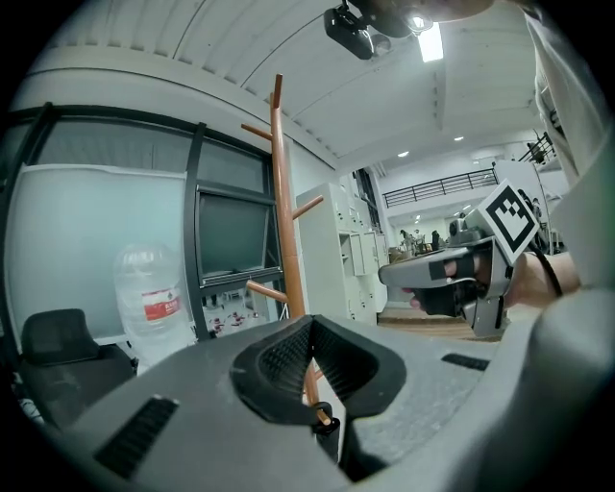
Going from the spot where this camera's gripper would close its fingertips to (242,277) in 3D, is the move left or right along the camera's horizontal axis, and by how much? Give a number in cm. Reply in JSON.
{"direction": "left", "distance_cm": 60.7}

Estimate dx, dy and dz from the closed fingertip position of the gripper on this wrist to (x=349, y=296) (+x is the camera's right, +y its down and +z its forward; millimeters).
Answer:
(355, 416, 1122)

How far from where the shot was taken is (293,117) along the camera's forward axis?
1.510 m

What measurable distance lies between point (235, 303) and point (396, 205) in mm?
8265

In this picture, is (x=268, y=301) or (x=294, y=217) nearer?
(x=294, y=217)

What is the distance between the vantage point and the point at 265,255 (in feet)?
5.637

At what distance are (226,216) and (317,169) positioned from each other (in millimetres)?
1501

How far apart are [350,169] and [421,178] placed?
21.748ft

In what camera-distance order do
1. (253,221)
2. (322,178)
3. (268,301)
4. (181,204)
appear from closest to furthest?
(181,204) < (253,221) < (268,301) < (322,178)

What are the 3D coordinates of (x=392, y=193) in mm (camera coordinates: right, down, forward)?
(4602, -2782, 7099)

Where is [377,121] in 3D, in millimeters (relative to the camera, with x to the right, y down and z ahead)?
(988, -1776, 1610)

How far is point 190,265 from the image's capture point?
35.13 inches

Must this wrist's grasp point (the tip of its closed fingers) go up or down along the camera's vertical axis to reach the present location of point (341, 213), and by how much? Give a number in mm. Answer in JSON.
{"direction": "up", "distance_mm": 339}

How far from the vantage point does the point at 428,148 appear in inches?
196.39

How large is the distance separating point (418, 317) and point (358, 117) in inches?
111.15

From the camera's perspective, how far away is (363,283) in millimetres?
1548

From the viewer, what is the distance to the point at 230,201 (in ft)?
4.358

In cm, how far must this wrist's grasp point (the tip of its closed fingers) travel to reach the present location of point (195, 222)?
125.9

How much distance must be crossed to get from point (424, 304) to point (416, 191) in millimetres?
8763

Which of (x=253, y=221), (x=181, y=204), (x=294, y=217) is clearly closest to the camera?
(x=294, y=217)

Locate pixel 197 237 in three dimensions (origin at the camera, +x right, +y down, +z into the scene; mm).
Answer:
(-869, -49, 972)

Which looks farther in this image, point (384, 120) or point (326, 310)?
point (384, 120)

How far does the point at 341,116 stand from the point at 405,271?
2272mm

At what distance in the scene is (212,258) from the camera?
4.020 ft

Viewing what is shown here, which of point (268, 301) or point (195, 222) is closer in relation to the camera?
point (195, 222)

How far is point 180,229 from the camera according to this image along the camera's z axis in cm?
91.4

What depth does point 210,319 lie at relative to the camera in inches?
53.52
